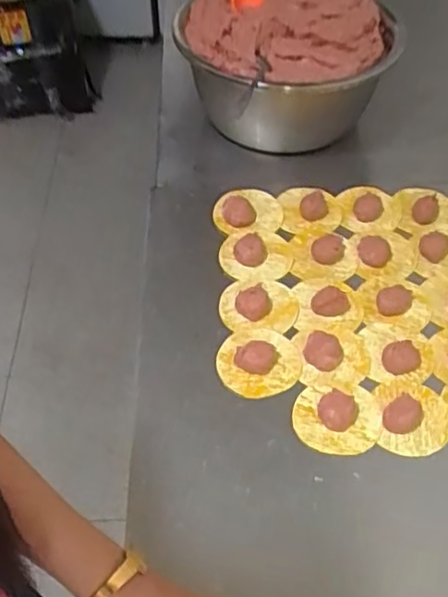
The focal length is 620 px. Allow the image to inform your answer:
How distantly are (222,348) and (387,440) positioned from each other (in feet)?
0.629

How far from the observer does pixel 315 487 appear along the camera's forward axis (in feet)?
1.759

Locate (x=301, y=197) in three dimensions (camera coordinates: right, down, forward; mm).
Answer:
(96, -120, 786)

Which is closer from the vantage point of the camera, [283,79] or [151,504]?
[151,504]

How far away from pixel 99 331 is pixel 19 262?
40.3 cm

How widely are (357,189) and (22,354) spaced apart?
1189mm

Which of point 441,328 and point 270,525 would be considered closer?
point 270,525

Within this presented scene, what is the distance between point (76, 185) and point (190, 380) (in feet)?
5.244

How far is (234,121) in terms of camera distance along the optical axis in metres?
0.846

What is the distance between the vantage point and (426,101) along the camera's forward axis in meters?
0.882

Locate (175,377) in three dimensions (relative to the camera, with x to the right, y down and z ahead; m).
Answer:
(-0.050, 0.082, 0.626)

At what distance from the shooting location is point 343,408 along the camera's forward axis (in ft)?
1.862

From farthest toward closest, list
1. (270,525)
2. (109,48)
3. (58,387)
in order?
(109,48) > (58,387) > (270,525)

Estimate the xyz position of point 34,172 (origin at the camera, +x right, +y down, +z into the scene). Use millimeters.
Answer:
(-620, -400, 2122)

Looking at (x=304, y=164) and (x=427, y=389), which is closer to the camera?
(x=427, y=389)

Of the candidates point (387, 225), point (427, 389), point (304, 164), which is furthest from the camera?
point (304, 164)

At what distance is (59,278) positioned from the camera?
6.002 ft

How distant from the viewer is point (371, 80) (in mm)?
749

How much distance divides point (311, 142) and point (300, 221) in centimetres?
12.8

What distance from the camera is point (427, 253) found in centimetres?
73.4

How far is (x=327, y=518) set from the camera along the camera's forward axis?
0.517 meters

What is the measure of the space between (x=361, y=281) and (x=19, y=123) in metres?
1.806

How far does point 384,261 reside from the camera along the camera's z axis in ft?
2.381
